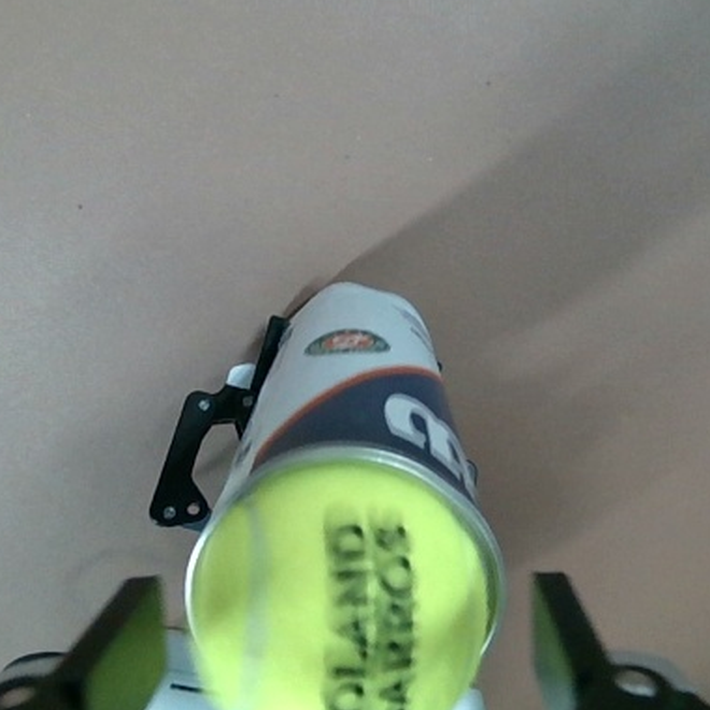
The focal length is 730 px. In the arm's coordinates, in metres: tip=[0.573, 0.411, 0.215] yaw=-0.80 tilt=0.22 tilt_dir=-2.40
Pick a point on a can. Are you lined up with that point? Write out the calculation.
Can: at (365, 387)
Spot straight below the gripper: (349, 595)
Gap right in the image ≈ 0.004 m
Gap up in the image ≈ 0.037 m
Image right, in the arm's axes = (cos(yaw), sin(yaw)) = (cos(-0.80), sin(-0.80)) = (0.697, -0.717)
Image up, in the arm's axes = (-sin(yaw), cos(yaw)) = (0.717, 0.697)
Move = gap right × image right + gap up × image up = 0.004 × (0.697, -0.717) + 0.037 × (0.717, 0.697) = (0.029, 0.023) m
New position = tip + move = (0.573, 0.411) + (0.029, 0.023) = (0.602, 0.434) m
Distance to move = √(0.029² + 0.023²) = 0.037 m
Lined up (within 0.02 m)? 0.037 ≥ 0.02, so no
